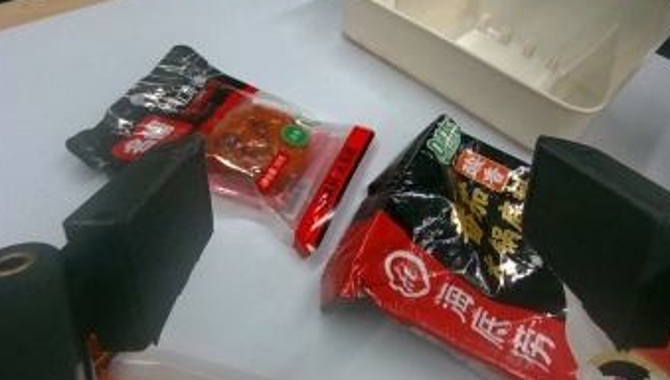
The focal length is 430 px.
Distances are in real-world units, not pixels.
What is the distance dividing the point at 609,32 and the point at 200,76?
1.047 ft

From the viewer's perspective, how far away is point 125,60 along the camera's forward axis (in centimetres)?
31.9

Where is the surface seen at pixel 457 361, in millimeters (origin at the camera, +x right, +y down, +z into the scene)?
(60, 83, 209)

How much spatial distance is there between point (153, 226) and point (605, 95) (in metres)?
0.350

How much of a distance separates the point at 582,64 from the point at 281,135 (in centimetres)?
25.4

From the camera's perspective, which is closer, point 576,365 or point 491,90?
point 576,365

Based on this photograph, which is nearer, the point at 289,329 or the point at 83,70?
the point at 289,329

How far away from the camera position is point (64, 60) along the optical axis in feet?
1.015

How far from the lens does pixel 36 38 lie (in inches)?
12.66

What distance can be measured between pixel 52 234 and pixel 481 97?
11.08 inches

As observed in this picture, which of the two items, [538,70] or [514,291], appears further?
[538,70]

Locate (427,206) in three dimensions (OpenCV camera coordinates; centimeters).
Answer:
(5.0, 0.9, 23.2)

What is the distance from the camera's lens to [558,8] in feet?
1.182

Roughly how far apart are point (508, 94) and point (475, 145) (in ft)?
0.168

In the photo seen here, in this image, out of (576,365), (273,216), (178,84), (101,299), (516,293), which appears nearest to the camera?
(101,299)

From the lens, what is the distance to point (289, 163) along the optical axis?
0.251m

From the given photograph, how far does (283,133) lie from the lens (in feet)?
0.861

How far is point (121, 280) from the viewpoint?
0.231 feet

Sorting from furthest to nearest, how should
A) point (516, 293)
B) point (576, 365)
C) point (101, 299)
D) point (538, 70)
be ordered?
point (538, 70) > point (516, 293) > point (576, 365) > point (101, 299)

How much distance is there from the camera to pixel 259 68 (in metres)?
0.336

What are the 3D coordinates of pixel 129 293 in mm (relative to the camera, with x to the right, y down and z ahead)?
(-34, 17, 71)

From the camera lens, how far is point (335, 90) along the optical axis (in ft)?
1.089

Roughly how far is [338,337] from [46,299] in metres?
0.166
